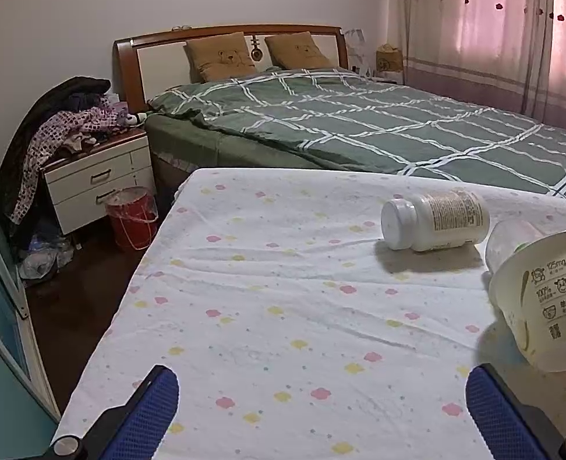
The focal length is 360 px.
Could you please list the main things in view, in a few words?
Bed, pillows, nightstand, clothes, bucket, curtains, table, bottle, cup

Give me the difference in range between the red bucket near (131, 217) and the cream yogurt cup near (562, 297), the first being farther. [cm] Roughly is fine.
Around 149 cm.

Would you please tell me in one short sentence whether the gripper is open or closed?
The gripper is open.

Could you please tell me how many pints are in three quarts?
Six pints

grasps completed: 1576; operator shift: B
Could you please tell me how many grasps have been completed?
1576 grasps

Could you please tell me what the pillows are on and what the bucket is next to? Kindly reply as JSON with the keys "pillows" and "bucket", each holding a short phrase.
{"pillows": "on the bed", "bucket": "next to the nightstand"}

